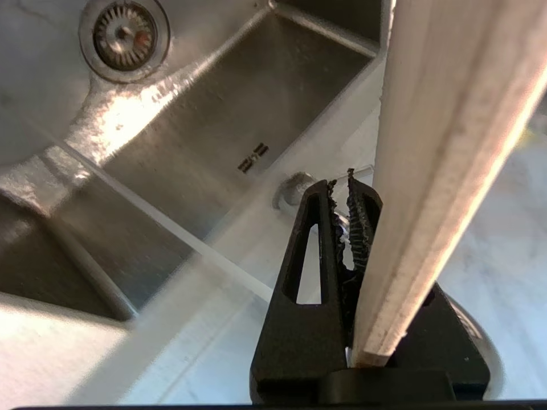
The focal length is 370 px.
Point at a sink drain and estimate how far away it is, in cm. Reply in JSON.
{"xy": [122, 29], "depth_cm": 43.0}
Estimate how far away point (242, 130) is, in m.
0.52
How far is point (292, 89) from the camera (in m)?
0.54
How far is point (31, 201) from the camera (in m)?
0.45
